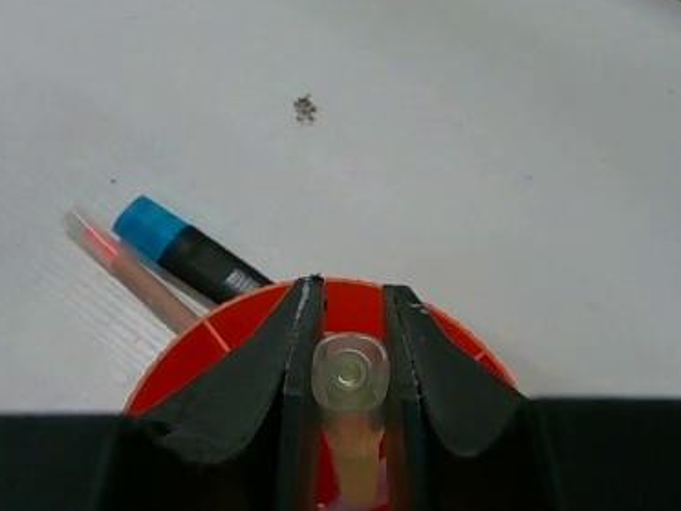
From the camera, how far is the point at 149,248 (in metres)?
0.366

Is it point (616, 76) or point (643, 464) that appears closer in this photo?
point (643, 464)

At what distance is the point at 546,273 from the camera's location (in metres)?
0.391

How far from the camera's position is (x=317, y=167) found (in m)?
0.413

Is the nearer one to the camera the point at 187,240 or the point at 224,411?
the point at 224,411

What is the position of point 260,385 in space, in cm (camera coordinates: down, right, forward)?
(1.6, -1.0, 9.1)

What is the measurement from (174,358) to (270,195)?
160mm

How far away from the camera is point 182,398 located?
0.088 metres

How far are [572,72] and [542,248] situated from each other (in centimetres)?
14.0

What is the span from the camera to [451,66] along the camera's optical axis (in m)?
0.459

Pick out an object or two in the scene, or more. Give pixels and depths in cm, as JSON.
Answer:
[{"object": "pale pen", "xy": [352, 376], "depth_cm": 12.0}, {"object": "orange tub", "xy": [202, 347], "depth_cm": 26.5}]

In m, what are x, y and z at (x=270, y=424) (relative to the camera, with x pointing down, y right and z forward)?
(0.018, -0.008, 0.079)

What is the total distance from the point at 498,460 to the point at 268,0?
475 mm

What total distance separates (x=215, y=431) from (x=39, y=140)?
0.378 meters

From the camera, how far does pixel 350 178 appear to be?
0.412 meters

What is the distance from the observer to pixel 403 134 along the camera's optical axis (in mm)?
429

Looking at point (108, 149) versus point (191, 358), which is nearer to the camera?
point (191, 358)

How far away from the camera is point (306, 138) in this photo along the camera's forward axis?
42.3 centimetres
